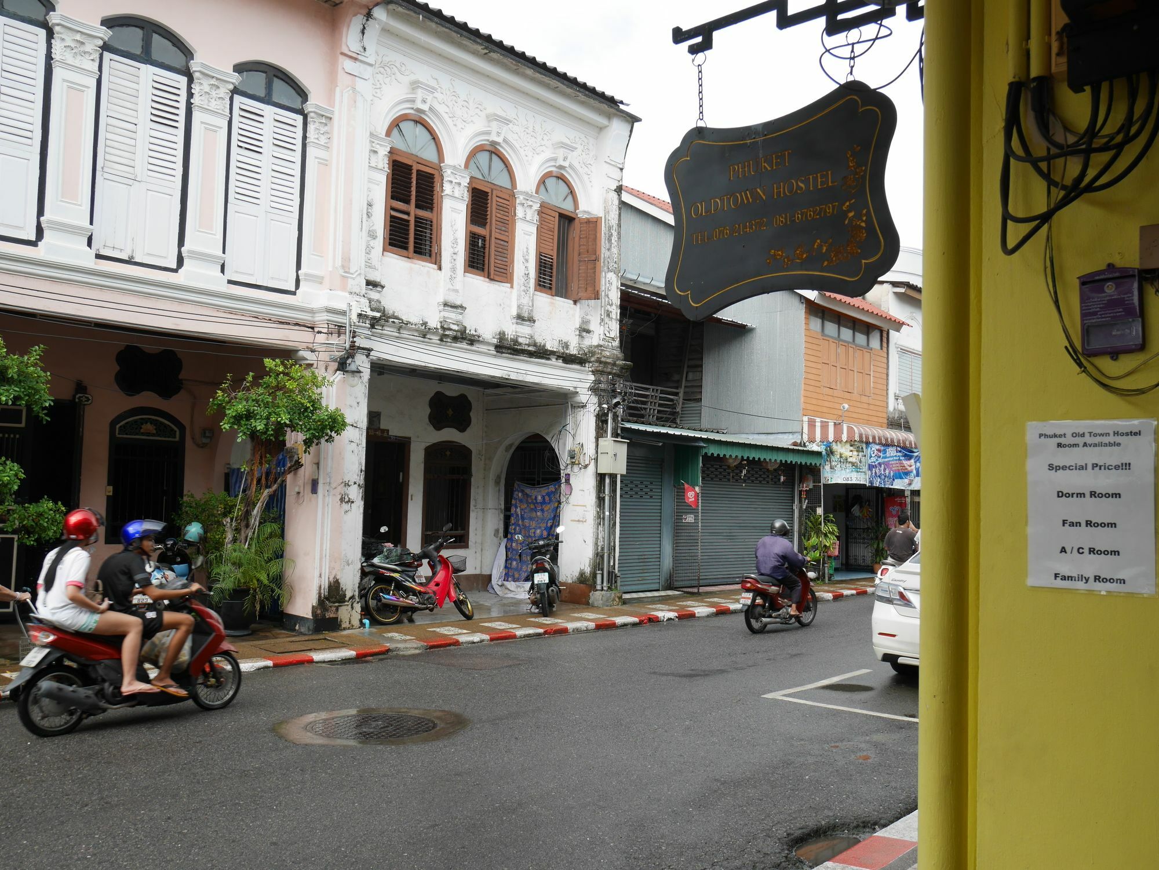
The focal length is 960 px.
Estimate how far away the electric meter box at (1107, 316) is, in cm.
273.8
